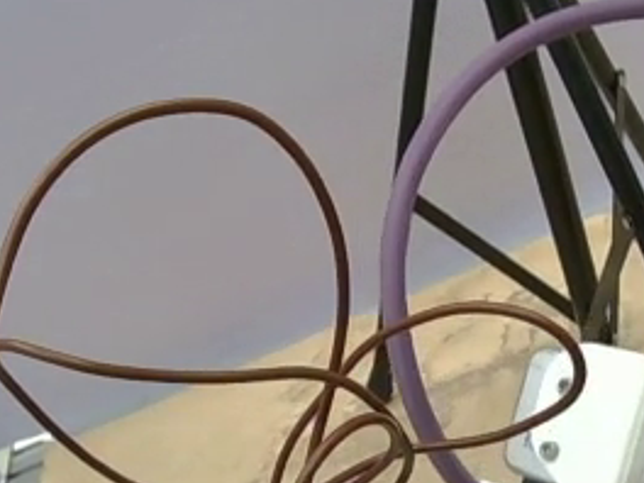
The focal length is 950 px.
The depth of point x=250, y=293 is 77 cm.
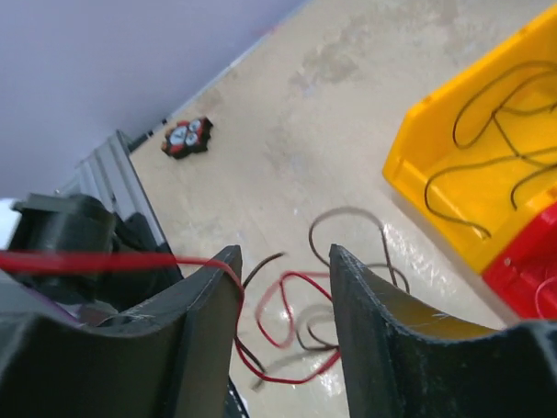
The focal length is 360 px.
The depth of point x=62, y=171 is 59 cm.
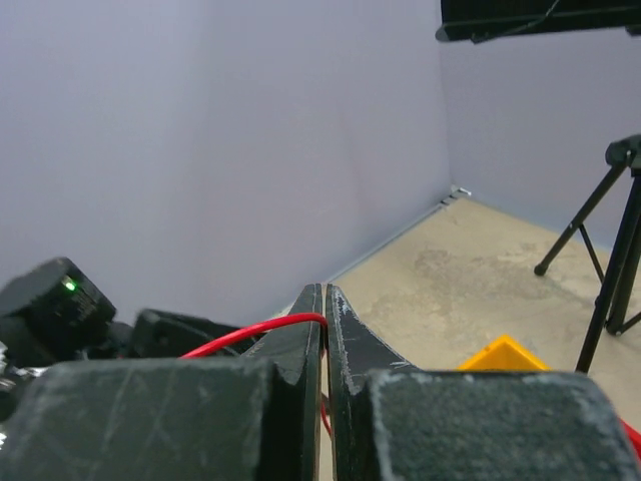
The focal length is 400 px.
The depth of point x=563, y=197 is 74 cm.
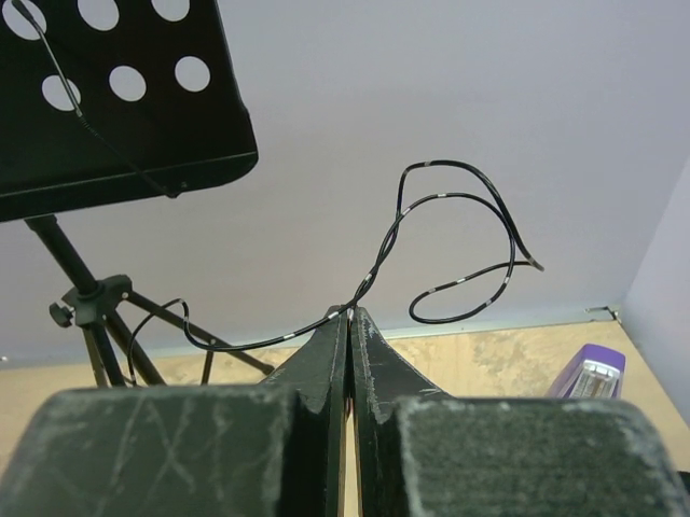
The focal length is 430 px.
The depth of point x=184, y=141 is 30 cm.
